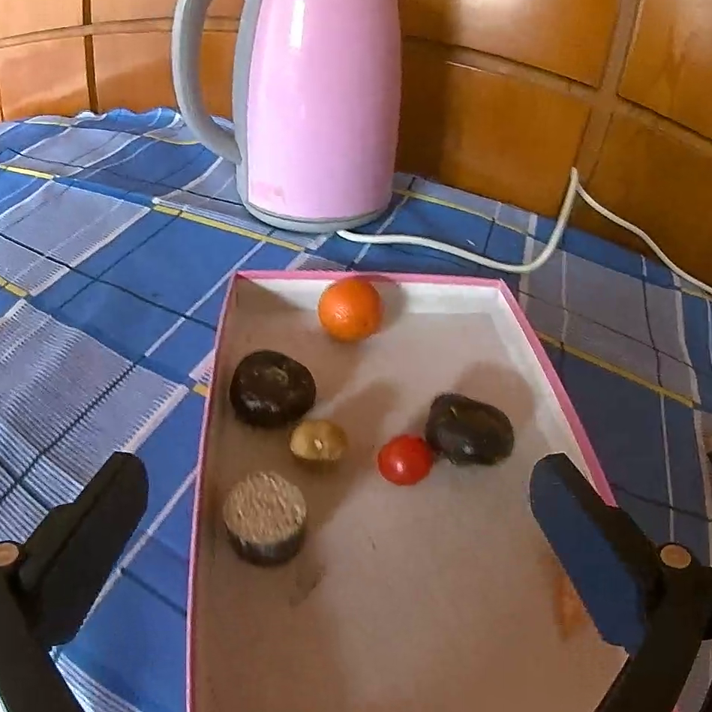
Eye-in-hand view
Query: Real size question: the pink electric kettle or the small red fruit seen at (406, 459), which is bigger?
a. the pink electric kettle
b. the small red fruit
Result: a
Query: right or left: where does the tan fruit seen at (317, 440) have to go to get to the pink-rimmed shallow box seen at (545, 373)?
a. right
b. left
Result: a
Query: The pink electric kettle is staying where it is; to get the tan fruit seen at (317, 440) there, must it go farther from the camera or closer to it?
a. closer
b. farther
Result: b
Query: Can you tell me if the pink-rimmed shallow box seen at (545, 373) is right or left of the pink electric kettle in this shot?
a. right
b. left
Result: a
Query: What vertical direction in the picture is the pink electric kettle from the small red fruit seen at (406, 459), up or down?
a. down
b. up
Result: b
